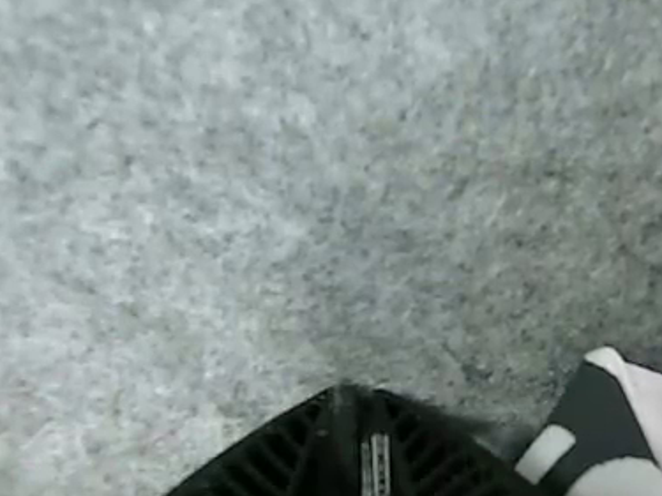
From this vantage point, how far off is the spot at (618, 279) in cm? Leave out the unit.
10.7
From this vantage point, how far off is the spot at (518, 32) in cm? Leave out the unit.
9.8
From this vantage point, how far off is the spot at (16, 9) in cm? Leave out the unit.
10.0
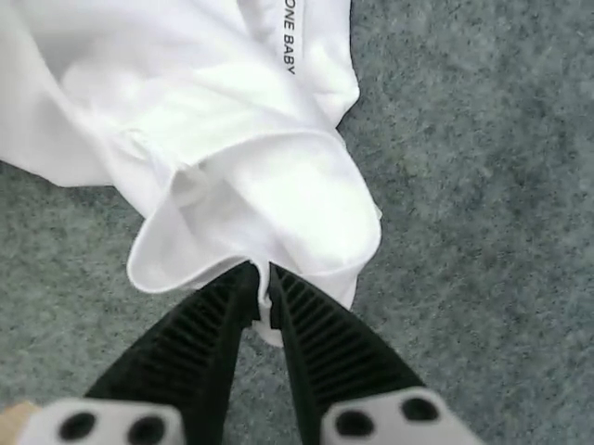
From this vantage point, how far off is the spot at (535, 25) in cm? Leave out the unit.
16.2
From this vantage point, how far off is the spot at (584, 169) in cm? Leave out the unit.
17.7
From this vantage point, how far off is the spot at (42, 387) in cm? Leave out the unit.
17.6
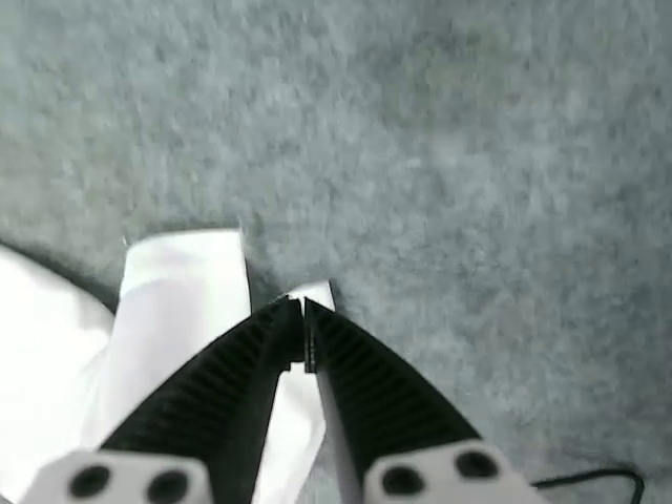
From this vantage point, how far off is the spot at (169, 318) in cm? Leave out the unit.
17.8
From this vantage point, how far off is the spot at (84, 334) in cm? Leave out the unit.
19.7
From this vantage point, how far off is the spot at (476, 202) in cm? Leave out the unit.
16.9
